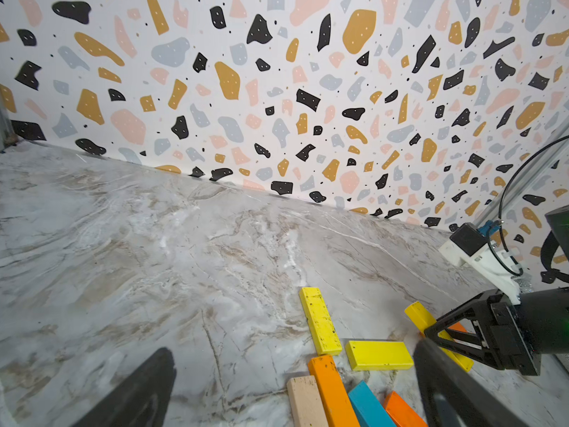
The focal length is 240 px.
Q: How much left-right adjustment before the fingers are lined up with the orange plank at (x=340, y=412)? In inches, please. Format: JSON Count right as positive.
A: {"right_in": 2.2}
Q: How much should the hand move up or down, in its own frame, to line up with the orange plank at (x=340, y=412)? In inches, please. Format: JSON Count up as positive.
A: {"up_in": -7.2}
Q: Compute the distance along the gripper's forward axis from the finger tips to the orange plank at (x=340, y=412). In inches, please. Format: JSON
A: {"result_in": 2.8}
Q: whats the distance to the slanted yellow plank at (x=420, y=316) from the gripper fingers
In inches, please. Format: JSON
A: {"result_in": 12.6}
